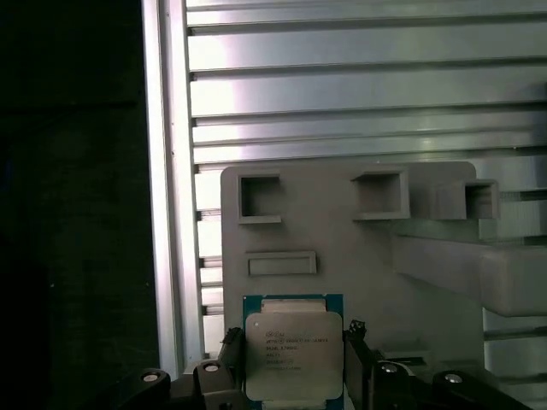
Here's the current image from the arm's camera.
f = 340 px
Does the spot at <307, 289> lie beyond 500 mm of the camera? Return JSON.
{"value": false}
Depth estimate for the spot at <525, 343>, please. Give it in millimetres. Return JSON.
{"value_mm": 292}
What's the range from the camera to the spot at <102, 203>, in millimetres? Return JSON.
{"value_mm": 1113}
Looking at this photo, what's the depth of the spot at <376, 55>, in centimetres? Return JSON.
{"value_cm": 29}
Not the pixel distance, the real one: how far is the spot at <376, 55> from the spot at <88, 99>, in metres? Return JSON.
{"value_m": 1.10}
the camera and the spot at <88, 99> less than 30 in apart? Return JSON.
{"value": false}
